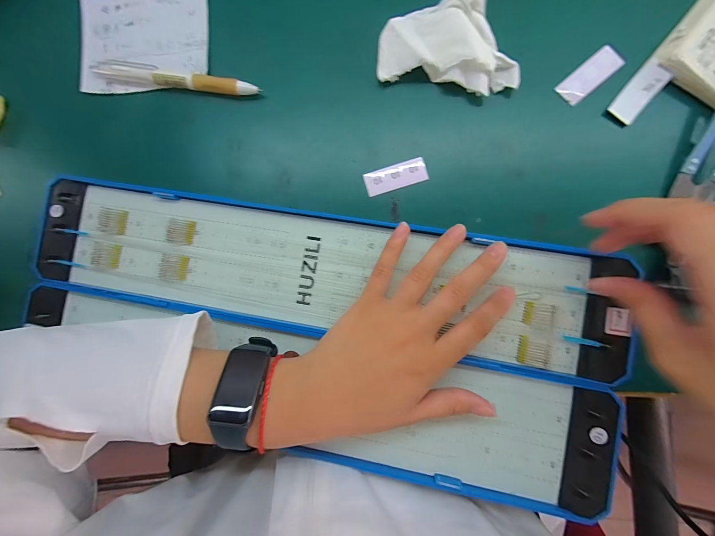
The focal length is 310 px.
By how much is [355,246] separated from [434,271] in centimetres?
6.4

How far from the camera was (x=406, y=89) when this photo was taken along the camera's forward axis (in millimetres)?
236

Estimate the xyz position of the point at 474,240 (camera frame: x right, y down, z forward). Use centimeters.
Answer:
(8.2, -2.0, 21.5)

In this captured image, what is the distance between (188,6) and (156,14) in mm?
29

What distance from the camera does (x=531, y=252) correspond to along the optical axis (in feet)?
0.713

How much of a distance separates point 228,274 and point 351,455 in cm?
16.1

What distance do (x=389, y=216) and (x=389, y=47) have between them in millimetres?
125

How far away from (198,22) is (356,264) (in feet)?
0.786

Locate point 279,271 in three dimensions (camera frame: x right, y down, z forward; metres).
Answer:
(-0.060, 0.003, 0.235)

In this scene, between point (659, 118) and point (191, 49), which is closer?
point (659, 118)

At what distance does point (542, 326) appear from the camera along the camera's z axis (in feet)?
0.690

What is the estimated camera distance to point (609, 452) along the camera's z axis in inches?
7.86

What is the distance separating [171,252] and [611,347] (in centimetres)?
32.2

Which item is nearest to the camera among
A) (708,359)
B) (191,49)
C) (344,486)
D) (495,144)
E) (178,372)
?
(708,359)

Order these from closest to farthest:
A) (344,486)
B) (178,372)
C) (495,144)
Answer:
(178,372) < (344,486) < (495,144)

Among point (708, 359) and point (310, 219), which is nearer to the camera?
point (708, 359)

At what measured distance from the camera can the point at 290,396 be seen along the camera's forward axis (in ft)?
0.578

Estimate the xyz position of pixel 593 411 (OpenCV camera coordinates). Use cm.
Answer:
(15.8, 9.5, 20.4)

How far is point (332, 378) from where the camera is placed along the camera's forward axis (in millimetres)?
182

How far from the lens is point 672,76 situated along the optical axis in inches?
8.29

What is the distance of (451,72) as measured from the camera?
221 mm

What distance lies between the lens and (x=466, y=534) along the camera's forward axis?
0.665 feet

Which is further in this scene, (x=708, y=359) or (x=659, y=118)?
(x=659, y=118)
